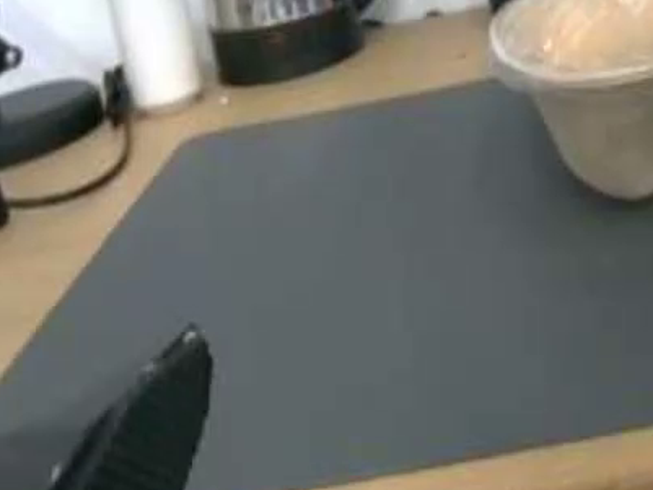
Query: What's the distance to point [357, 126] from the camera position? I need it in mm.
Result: 594
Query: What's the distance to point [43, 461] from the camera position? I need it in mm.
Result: 93
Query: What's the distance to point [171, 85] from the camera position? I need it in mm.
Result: 753
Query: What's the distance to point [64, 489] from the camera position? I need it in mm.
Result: 90
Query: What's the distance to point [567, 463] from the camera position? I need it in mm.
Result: 251
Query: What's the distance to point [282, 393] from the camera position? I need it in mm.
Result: 333
